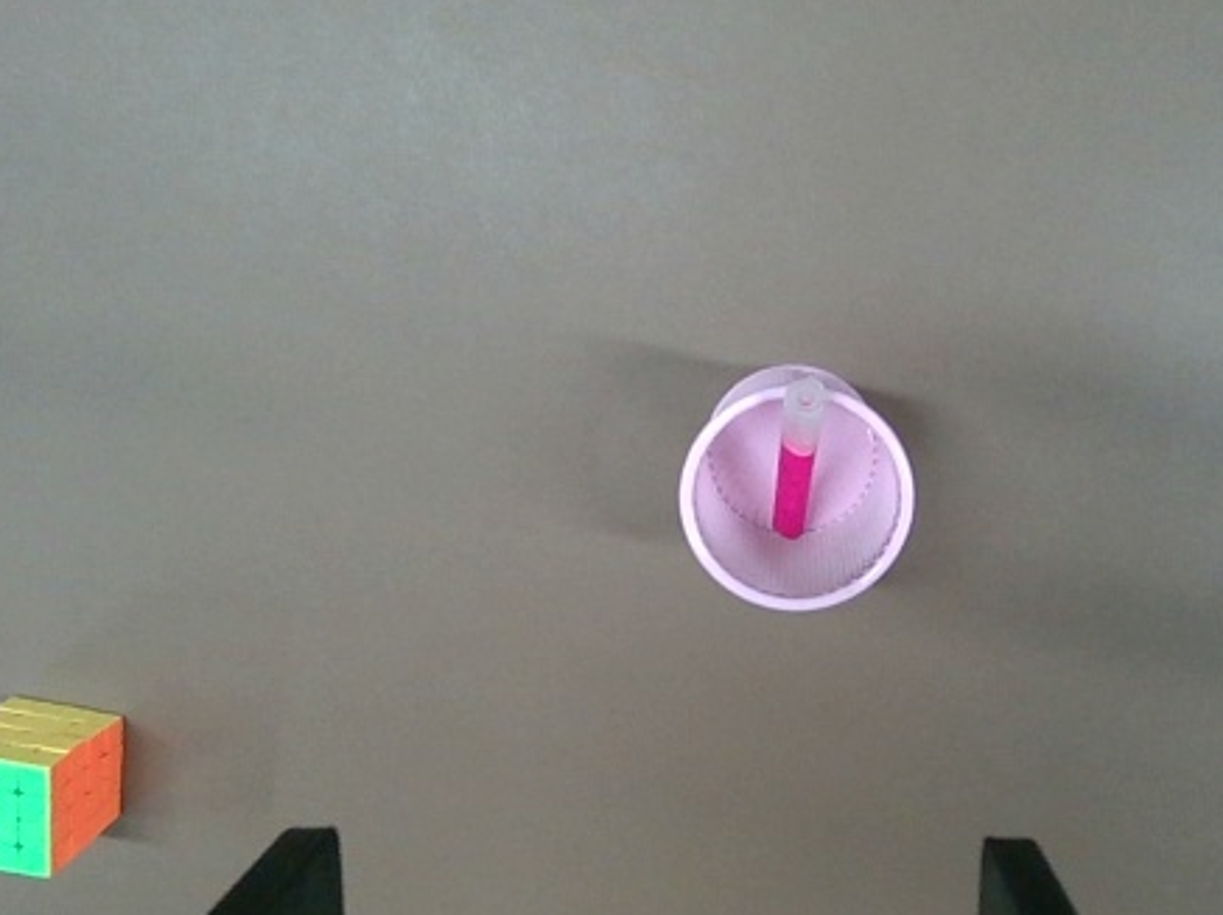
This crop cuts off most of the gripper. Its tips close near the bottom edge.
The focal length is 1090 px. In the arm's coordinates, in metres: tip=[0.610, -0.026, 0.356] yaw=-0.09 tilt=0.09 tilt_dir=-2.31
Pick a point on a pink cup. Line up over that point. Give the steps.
Pink cup: pixel (793, 491)
Where the gripper would land: (749, 502)
Offset right in the image ≈ 0.021 m
Offset up in the image ≈ 0.014 m
Image right, in the arm's axes = (cos(yaw), sin(yaw)) = (cos(-0.09), sin(-0.09)) = (0.996, -0.090)
Image up, in the arm's axes = (-sin(yaw), cos(yaw)) = (0.090, 0.996)
Move = offset right * image right + offset up * image up = 0.021 * (0.996, -0.090) + 0.014 * (0.090, 0.996) = (0.022, 0.012) m
Target = tip + move = (0.610, -0.026) + (0.022, 0.012) = (0.632, -0.014) m
Distance to move = sqrt(0.022^2 + 0.012^2) = 0.025 m
Lined up already (within 0.02 m)? 0.025 >= 0.02, so no
